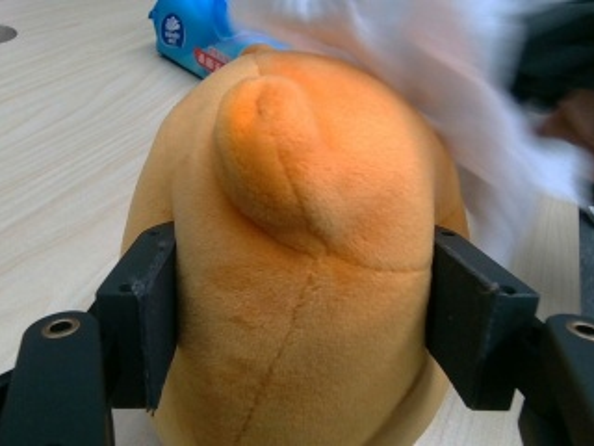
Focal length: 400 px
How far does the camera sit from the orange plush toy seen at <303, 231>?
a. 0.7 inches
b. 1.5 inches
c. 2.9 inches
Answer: c
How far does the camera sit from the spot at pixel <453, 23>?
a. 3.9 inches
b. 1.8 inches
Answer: a
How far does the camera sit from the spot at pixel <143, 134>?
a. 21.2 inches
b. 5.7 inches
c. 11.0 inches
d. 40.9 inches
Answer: c
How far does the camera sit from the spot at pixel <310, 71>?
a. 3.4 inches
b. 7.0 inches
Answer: a
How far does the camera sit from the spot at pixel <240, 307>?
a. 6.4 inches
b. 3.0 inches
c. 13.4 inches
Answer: b
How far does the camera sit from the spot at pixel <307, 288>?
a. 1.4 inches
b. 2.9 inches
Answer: b
